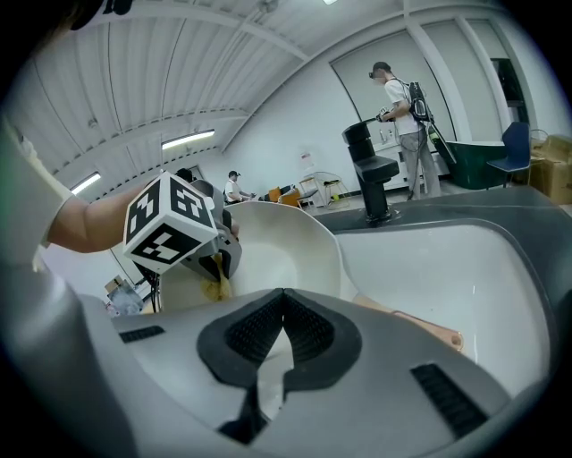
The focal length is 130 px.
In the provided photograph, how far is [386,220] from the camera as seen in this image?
22.8 centimetres

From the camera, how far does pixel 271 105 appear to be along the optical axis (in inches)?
98.68

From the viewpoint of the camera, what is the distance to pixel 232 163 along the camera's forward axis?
4114mm

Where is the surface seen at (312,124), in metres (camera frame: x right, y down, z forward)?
(0.543, -2.025, 2.326)

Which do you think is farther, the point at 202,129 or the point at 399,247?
the point at 202,129

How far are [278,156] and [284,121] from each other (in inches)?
33.59

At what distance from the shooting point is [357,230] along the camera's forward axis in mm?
257

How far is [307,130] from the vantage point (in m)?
2.432

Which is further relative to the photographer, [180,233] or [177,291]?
[177,291]

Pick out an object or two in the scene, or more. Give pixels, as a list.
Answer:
- handle (441,334)
- person (402,98)

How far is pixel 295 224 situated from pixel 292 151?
9.973ft

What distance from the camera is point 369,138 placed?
0.621ft

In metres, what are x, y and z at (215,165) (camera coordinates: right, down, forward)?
(-2.278, -1.974, 3.925)

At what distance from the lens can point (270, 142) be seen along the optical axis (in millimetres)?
3041

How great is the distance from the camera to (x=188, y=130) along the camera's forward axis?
2239 mm

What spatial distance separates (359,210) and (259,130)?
371.3cm

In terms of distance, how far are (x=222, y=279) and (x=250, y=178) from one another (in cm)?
418.6

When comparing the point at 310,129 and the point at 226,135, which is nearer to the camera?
the point at 310,129
